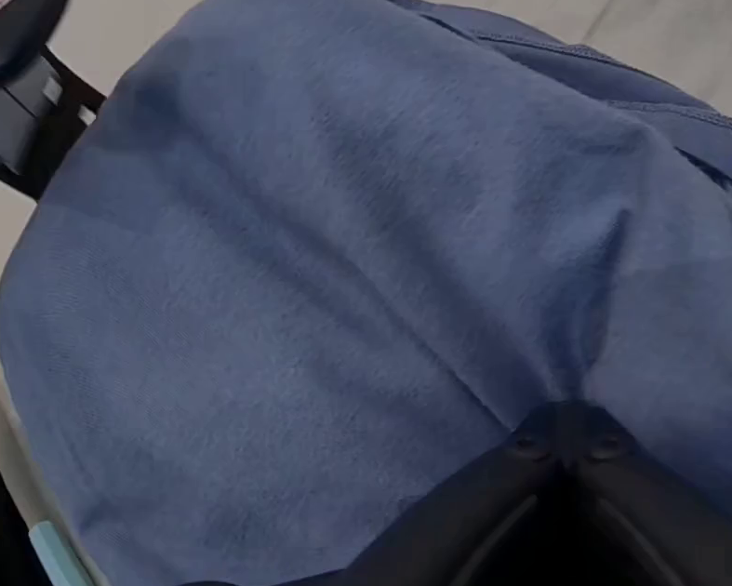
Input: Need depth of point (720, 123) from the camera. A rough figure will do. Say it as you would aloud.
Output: one hundred two millimetres
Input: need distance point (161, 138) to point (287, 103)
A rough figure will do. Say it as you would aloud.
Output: sixty-six millimetres
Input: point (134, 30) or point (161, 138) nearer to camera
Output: point (161, 138)
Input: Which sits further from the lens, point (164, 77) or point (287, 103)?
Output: point (164, 77)
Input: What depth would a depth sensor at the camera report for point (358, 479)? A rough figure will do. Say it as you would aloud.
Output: one hundred twenty-eight millimetres
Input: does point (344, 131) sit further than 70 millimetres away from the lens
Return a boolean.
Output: true
